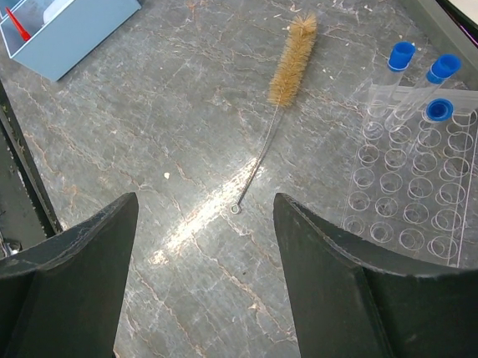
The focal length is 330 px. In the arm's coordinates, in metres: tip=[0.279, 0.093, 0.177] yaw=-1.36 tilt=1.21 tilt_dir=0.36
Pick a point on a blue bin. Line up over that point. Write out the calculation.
Blue bin: at (105, 3)
Spot straight below the gripper: (274, 234)
Offset right in the picture ≈ -0.186 m
Offset up in the picture ≈ 0.289 m
Picture right, in the arm's axes = (cos(yaw), sin(yaw)) = (cos(-1.36), sin(-1.36)) = (0.209, -0.978)
Picture up, in the arm's axes = (-sin(yaw), cos(yaw)) = (0.978, 0.209)
Move = offset right * picture right + offset up * picture up = -0.186 * (0.209, -0.978) + 0.289 * (0.978, 0.209) = (0.244, 0.242) m
Goal = tip + move = (0.279, 0.093) + (0.244, 0.242) = (0.523, 0.335) m
Distance to move = sqrt(0.244^2 + 0.242^2) = 0.344 m
Lined up to begin with (within 0.02 m)? 0.344 >= 0.02, so no
